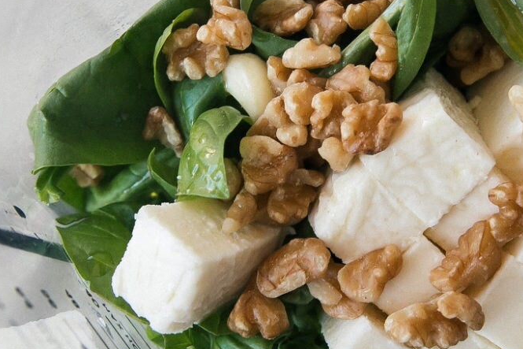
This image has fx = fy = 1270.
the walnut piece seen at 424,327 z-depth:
30 cm
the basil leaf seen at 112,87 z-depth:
32 cm
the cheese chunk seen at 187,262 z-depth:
29 cm
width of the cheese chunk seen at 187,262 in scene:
3 cm
